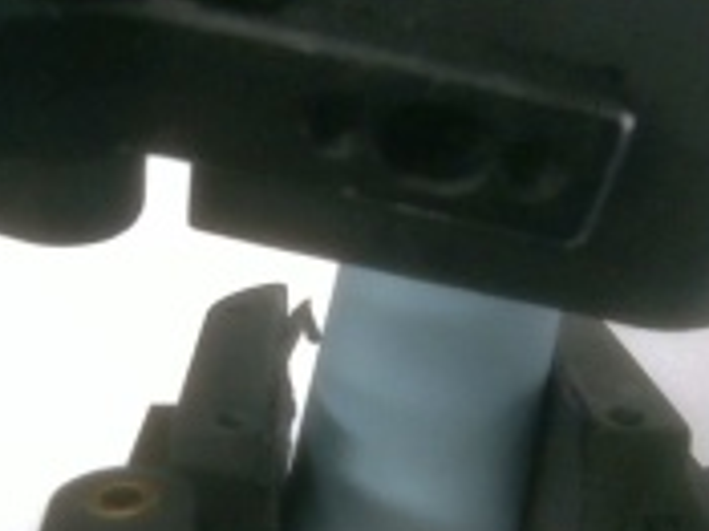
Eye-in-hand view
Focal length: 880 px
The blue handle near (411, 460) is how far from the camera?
It's about 0.101 metres away.

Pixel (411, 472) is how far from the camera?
It's about 0.101 metres away.

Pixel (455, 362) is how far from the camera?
It's about 0.098 metres away.

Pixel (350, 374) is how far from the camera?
It's about 0.101 metres away.

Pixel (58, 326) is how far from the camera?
It's about 0.281 metres away.

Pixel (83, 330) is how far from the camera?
It's about 0.273 metres away.

